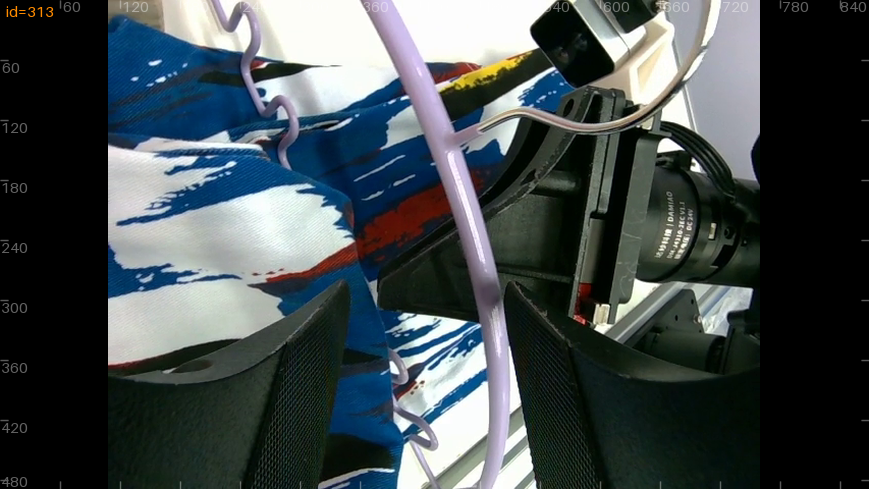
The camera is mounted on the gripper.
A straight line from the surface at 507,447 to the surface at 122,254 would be twenty-eight centimetres long.
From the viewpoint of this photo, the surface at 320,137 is twenty-two centimetres away.
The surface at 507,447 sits thirty-one centimetres from the camera.
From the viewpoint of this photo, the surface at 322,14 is twenty-five centimetres away.
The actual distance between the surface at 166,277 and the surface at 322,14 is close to eighteen centimetres.
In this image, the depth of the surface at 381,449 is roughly seventeen centimetres.
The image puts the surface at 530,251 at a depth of seventeen centimetres.
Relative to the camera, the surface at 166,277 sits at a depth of fifteen centimetres.
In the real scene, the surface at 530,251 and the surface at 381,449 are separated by eleven centimetres, point to point.
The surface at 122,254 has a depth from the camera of fourteen centimetres.
